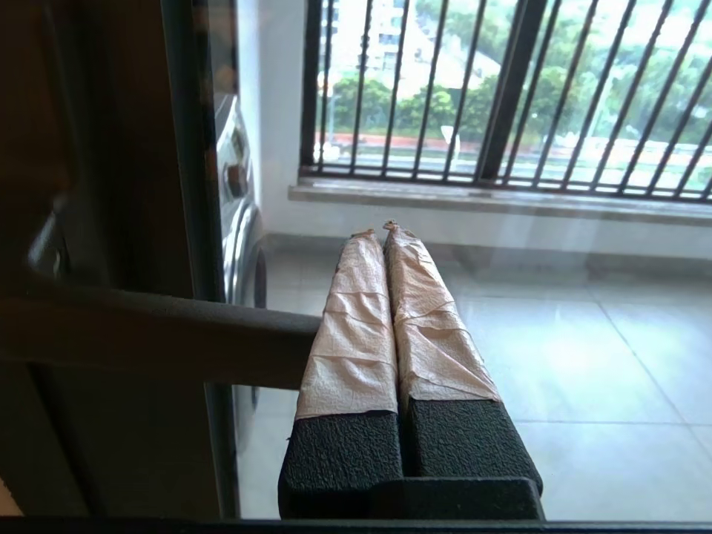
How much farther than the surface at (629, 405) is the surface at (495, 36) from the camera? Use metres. 0.25
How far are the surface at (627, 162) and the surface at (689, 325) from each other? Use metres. 0.68
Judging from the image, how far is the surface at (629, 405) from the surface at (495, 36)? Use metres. 1.28
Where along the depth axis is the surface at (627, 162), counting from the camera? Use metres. 2.01
